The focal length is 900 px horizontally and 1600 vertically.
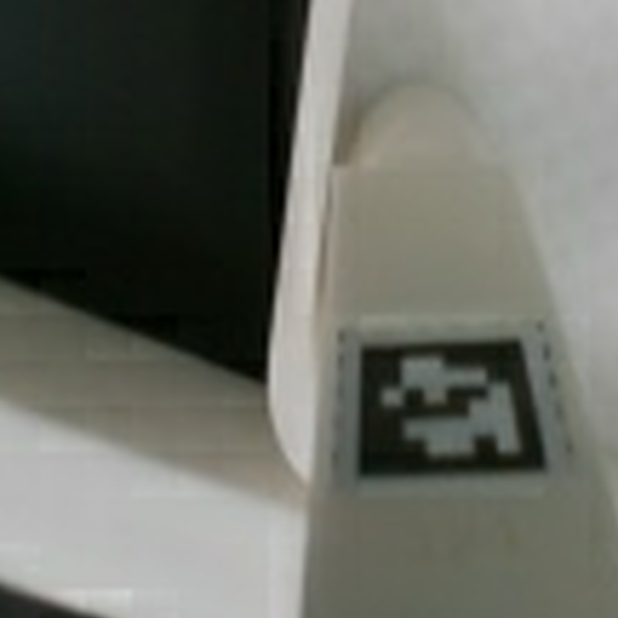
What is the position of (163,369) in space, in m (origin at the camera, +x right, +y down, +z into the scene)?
(-0.029, 0.007, 0.184)

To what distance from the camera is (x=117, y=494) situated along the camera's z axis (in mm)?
171

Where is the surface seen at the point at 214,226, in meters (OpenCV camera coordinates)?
(-0.019, -0.010, 0.191)

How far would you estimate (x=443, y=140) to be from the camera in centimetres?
17.4

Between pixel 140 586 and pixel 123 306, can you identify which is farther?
pixel 123 306

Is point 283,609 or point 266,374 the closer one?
point 283,609

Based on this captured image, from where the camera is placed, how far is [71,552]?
174 millimetres

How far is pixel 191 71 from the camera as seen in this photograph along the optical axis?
18.6cm

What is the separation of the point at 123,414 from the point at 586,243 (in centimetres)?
9.5

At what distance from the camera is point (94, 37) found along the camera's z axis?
18.6 centimetres

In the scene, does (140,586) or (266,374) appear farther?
(266,374)

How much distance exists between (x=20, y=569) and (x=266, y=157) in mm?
64

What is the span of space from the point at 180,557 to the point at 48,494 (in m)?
0.024

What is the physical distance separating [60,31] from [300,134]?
6.3 cm

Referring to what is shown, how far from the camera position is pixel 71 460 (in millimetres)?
170

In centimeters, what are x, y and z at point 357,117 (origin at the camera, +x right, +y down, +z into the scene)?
(1.0, -2.2, 18.3)

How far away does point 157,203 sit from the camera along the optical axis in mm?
192

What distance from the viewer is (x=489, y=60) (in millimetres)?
179

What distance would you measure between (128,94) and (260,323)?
37 mm

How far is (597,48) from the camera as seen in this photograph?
17.7 centimetres
